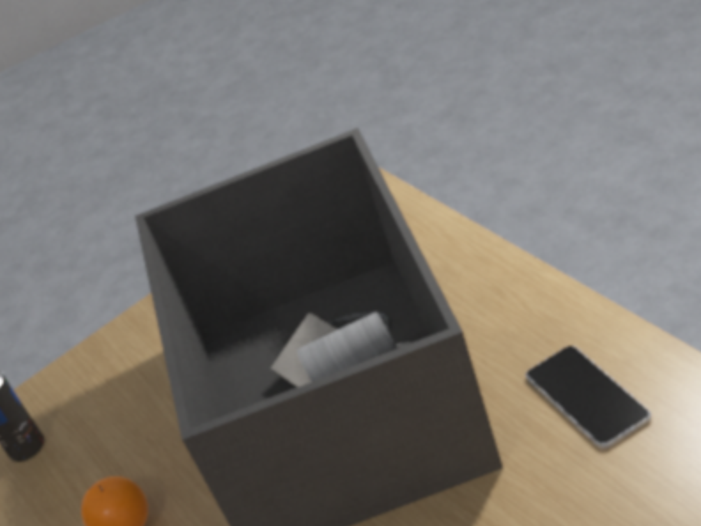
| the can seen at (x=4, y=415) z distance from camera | 4.9 feet. |
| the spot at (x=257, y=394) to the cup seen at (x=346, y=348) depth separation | 0.7 feet. |
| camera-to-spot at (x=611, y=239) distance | 9.3 feet. |
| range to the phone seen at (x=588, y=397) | 4.6 feet. |
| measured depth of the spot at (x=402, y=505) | 4.5 feet. |
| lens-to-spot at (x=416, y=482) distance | 4.4 feet. |
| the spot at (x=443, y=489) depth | 4.5 feet. |
